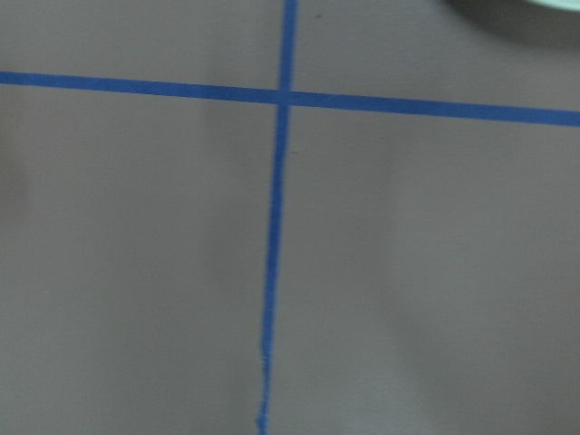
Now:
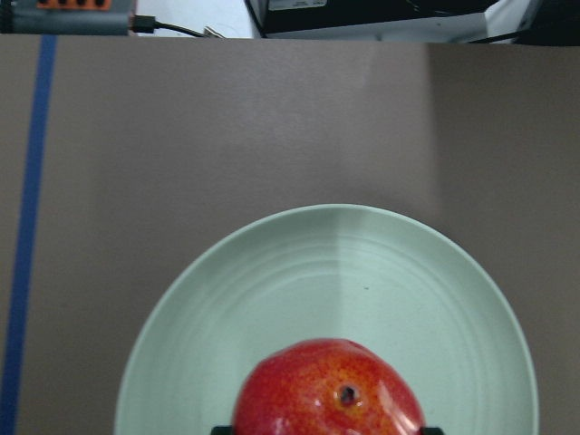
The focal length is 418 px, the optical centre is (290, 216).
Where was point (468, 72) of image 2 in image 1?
out of view
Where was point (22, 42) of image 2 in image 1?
out of view
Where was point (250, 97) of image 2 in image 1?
out of view
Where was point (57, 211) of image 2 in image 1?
out of view
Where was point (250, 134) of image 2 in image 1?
out of view
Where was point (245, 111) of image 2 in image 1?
out of view
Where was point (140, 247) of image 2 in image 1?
out of view
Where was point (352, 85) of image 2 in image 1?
out of view
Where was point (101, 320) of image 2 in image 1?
out of view
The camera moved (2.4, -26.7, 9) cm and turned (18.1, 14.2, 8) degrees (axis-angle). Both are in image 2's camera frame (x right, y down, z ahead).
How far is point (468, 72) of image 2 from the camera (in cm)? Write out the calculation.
In image 1: out of view, so can't triangulate
Estimated depth ≈ 30.0 cm
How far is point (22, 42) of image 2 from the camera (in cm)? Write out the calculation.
In image 1: out of view, so can't triangulate
Estimated depth ≈ 28.4 cm
